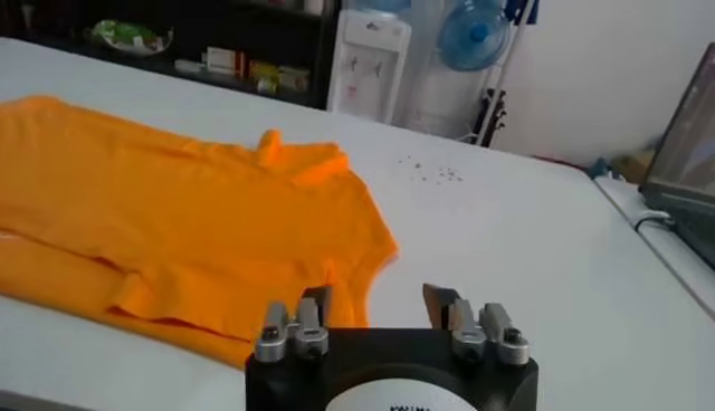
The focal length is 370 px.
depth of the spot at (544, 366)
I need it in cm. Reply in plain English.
The camera sees the spot at (544, 366) at a depth of 31.9 centimeters.
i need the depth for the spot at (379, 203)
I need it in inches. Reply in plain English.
Looking through the camera, the spot at (379, 203) is about 19.3 inches away.
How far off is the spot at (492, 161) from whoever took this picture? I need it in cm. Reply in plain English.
From where the picture was taken, the spot at (492, 161) is about 68.2 centimeters away.
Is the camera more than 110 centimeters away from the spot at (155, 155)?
No.
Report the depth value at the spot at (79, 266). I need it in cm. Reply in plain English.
The distance from the camera to the spot at (79, 266) is 31.1 centimeters.
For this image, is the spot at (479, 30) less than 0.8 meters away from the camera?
No.
